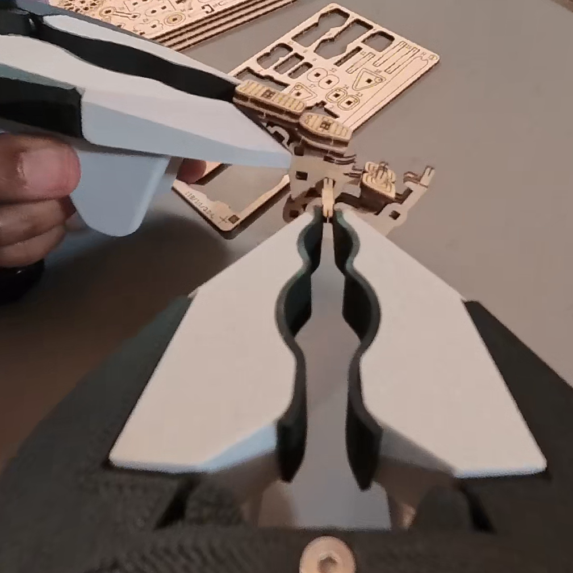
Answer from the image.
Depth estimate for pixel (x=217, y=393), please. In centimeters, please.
~7.7 cm
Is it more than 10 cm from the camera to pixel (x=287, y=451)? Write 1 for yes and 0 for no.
0
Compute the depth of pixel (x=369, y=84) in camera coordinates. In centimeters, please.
~25.0 cm
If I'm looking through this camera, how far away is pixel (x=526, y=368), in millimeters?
~76 mm
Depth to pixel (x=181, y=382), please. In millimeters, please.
~80 mm
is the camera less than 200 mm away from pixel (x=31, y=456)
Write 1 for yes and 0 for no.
1
